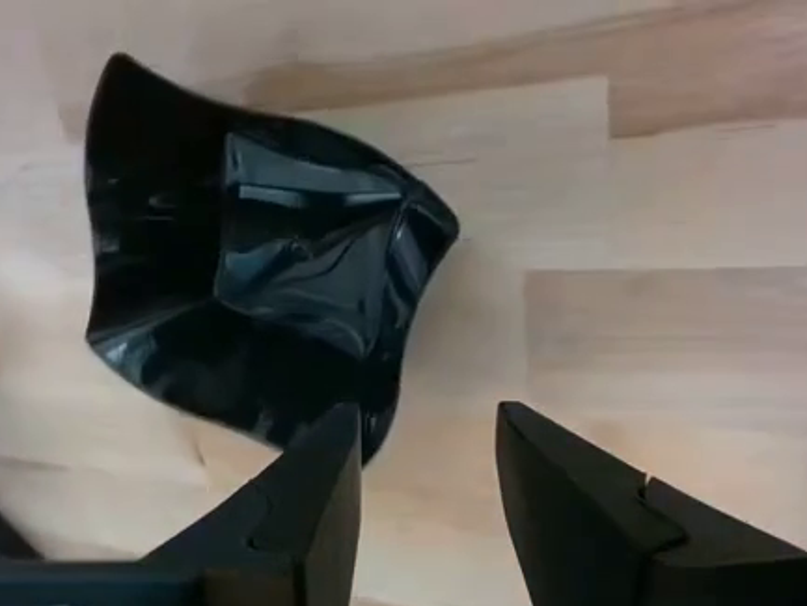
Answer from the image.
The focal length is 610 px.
**Question:** Can you measure the desk near (761, 355) to the glossy black square plate near (258, 261) (centimeters)?
**Answer:** 12.5 centimeters

**Question:** would the glossy black square plate near (258, 261) be more than 20 centimeters across
**Answer:** no

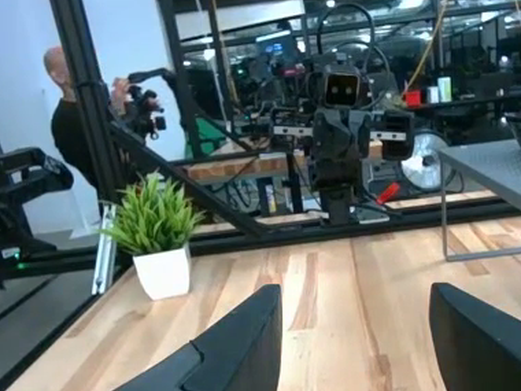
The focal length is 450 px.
**Question:** would the white pot near (162, 269) be more than 3 centimeters across
**Answer:** yes

